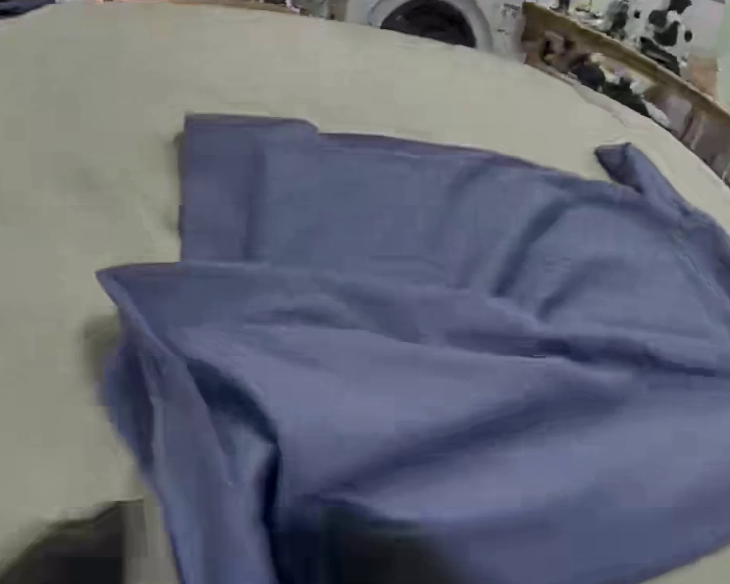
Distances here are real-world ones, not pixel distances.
- Next, the distance between the spot at column 501, row 9 and the spot at column 195, row 361.
- 161.7cm.
- distance from camera to the spot at column 213, row 152?
- 27.6cm.
- I'm trying to tell which is farther from the camera, the spot at column 355, row 475 or the spot at column 195, row 361.
- The spot at column 195, row 361.
- From where the camera is, is the spot at column 501, row 9 the more distant one compared to the spot at column 175, row 184? Answer yes or no.
- Yes.
